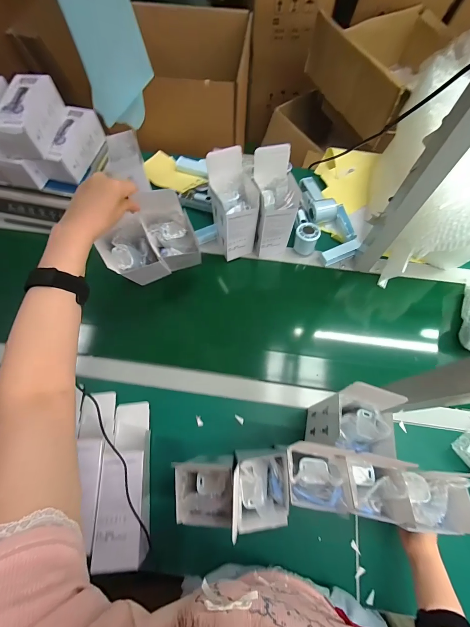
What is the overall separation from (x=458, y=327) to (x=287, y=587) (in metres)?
0.630

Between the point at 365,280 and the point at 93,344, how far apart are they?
2.312 ft

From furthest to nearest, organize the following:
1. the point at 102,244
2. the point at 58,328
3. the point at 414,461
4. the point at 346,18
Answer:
1. the point at 346,18
2. the point at 414,461
3. the point at 102,244
4. the point at 58,328

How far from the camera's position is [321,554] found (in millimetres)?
492

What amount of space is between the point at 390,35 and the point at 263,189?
4.738 feet

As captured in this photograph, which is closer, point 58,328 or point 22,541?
point 22,541

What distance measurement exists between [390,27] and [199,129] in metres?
1.232

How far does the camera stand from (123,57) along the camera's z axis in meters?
0.232

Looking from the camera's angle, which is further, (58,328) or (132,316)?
(132,316)

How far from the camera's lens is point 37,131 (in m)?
0.563

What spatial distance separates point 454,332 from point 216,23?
111.2cm

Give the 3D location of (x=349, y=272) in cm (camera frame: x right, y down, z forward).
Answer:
(29.8, -10.7, 74.0)

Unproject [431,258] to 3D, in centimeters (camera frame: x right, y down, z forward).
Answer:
(48.1, -13.4, 69.4)

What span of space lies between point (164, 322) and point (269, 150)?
0.479 meters

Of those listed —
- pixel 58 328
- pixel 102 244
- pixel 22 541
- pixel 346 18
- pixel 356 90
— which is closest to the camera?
pixel 22 541

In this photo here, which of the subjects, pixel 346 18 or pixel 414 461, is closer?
pixel 414 461

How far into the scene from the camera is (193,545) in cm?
50.3

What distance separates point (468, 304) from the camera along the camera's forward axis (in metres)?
0.641

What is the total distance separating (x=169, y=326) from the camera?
0.775m

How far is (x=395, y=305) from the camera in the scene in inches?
34.24

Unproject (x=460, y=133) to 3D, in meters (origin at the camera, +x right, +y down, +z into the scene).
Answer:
(0.306, -0.244, 0.385)

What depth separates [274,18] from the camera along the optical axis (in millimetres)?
1363

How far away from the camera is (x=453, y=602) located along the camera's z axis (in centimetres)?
37.3
